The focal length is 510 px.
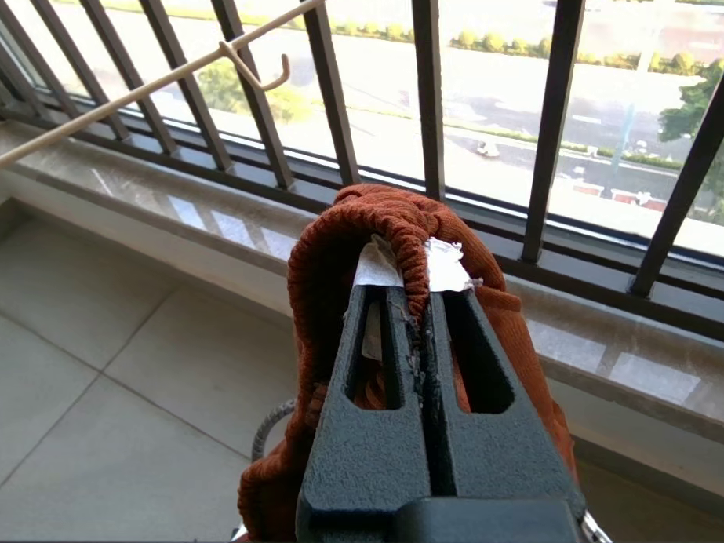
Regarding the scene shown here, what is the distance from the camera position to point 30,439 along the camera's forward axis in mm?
957

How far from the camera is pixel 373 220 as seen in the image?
0.124 metres

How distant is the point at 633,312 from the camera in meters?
0.562

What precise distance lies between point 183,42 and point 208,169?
0.190 metres

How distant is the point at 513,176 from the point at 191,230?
0.530 metres

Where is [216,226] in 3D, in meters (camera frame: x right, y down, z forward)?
(-0.235, -0.072, 0.823)

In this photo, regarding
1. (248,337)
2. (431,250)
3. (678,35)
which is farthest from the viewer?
(248,337)

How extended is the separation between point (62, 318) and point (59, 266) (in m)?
0.159

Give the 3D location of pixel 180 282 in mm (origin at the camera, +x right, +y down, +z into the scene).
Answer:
(-391, 24, 1098)

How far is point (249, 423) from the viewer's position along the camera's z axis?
0.887m

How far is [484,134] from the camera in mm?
562

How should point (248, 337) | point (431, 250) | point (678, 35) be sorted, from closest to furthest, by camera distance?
1. point (431, 250)
2. point (678, 35)
3. point (248, 337)

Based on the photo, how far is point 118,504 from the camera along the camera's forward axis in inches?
33.35

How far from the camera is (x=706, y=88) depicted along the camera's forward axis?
412 millimetres

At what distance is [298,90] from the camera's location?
0.654 meters

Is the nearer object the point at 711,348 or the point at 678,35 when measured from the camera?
the point at 678,35

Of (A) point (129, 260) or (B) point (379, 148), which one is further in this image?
(A) point (129, 260)

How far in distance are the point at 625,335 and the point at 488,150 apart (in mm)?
262

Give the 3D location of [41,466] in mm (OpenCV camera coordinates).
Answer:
(-584, 356, 920)

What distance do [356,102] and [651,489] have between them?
0.710 meters

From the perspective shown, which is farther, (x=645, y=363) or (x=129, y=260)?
(x=129, y=260)

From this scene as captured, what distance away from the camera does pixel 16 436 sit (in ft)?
3.171

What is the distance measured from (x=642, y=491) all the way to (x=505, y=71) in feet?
2.202
